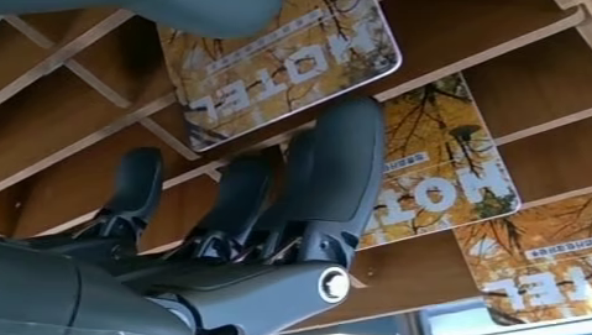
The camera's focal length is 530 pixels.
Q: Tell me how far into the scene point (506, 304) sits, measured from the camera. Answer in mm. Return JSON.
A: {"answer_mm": 171}
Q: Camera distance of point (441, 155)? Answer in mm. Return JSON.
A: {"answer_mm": 146}
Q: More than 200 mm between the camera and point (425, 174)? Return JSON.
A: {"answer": false}
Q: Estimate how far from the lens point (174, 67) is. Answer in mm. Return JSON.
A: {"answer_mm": 137}
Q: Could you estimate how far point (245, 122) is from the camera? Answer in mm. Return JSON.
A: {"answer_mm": 126}
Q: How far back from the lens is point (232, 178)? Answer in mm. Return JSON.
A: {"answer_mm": 153}
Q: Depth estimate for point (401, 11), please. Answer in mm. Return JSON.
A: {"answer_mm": 147}
